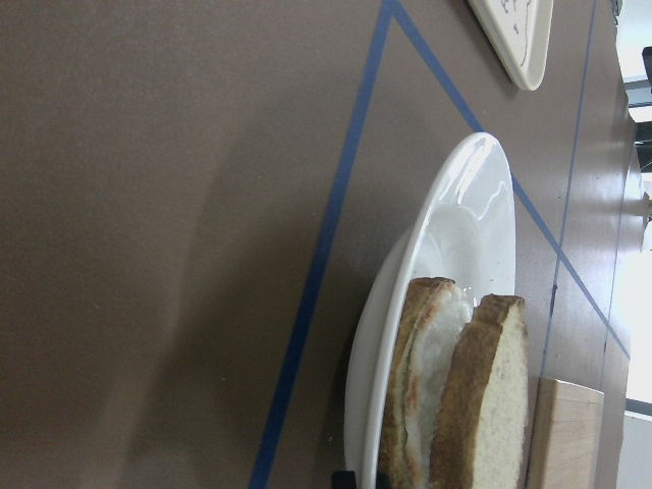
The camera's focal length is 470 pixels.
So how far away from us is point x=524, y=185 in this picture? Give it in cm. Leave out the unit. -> 40.8
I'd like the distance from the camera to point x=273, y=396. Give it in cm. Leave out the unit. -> 18.7
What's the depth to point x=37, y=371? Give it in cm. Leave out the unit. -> 12.1
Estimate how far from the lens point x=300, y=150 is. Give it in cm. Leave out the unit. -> 19.1
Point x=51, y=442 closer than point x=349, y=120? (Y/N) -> Y
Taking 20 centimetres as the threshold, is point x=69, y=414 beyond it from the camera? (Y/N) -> N
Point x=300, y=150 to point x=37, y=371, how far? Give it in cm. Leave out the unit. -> 11.8
